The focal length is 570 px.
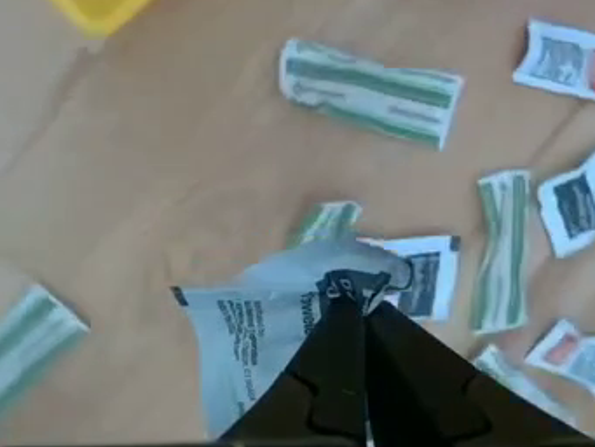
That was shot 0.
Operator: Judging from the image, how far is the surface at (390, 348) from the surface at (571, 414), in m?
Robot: Around 0.305 m
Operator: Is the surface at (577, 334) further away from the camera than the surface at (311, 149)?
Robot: Yes
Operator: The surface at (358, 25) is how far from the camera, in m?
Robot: Around 0.246 m
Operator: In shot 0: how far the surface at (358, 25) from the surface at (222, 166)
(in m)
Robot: Around 0.086 m
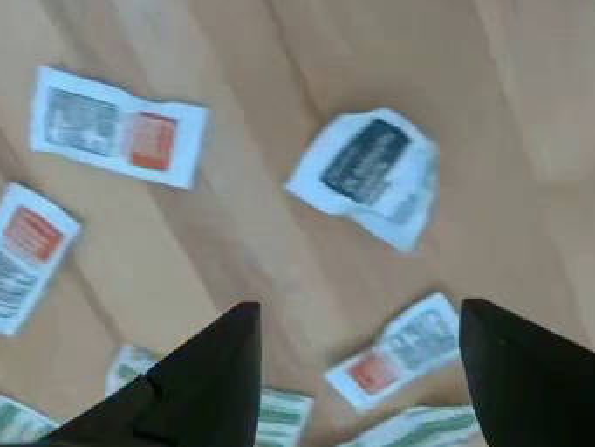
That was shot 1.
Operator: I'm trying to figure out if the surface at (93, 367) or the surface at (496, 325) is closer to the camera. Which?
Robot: The surface at (496, 325)
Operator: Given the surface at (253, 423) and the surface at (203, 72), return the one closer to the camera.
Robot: The surface at (253, 423)
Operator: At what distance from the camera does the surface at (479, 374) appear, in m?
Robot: Around 0.096 m
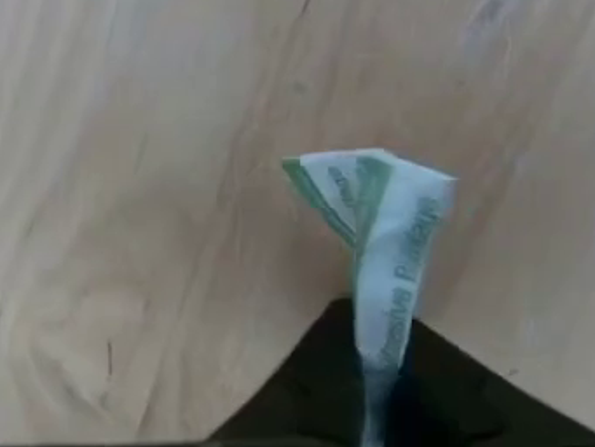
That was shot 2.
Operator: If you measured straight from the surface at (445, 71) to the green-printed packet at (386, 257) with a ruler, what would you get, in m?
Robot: Around 0.032 m
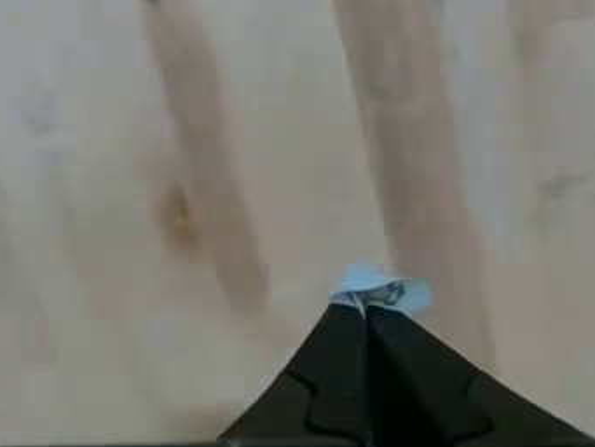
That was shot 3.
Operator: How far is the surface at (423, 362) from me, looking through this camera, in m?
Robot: Around 0.077 m
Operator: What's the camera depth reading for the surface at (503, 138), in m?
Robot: Around 0.154 m
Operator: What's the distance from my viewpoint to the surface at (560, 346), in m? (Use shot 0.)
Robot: Around 0.317 m
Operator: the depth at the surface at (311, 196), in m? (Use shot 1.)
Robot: Around 0.220 m
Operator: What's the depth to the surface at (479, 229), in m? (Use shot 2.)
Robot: Around 0.100 m
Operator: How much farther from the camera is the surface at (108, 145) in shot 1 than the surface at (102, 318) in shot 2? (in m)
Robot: 0.105 m
